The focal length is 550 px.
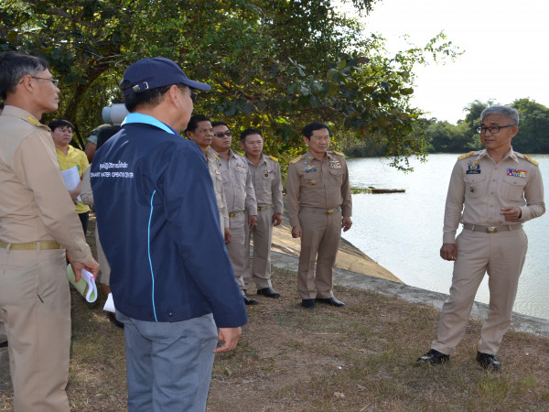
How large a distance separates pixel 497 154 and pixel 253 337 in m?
2.60

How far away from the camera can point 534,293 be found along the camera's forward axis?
48.2ft

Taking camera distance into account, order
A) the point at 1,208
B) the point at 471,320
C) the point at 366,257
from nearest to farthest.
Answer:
the point at 1,208
the point at 471,320
the point at 366,257

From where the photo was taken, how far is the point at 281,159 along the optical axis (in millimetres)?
13803

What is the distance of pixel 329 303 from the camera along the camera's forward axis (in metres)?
6.29

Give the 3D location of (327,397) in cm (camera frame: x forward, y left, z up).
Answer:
(381, -36, -132)

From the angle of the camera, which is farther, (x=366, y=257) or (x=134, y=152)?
(x=366, y=257)

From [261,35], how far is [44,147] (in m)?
4.78

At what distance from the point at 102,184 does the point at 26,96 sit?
1004 millimetres

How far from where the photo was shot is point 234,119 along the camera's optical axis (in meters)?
7.88

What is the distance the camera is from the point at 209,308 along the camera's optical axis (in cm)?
200

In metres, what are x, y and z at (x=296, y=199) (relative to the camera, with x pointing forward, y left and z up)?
(6.09, -0.23, 0.08)

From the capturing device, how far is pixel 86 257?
2.75 metres

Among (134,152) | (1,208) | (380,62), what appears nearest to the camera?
(134,152)

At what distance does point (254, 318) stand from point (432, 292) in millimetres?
2587

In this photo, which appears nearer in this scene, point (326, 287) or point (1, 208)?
point (1, 208)

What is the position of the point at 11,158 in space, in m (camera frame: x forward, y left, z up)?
(2.55, 1.24, 0.22)

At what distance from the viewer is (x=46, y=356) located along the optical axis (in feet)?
8.85

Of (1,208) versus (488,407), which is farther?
(488,407)

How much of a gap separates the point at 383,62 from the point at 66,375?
1086 cm

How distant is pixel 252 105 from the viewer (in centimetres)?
649

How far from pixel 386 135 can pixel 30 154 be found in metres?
5.84

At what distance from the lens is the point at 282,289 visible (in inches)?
273
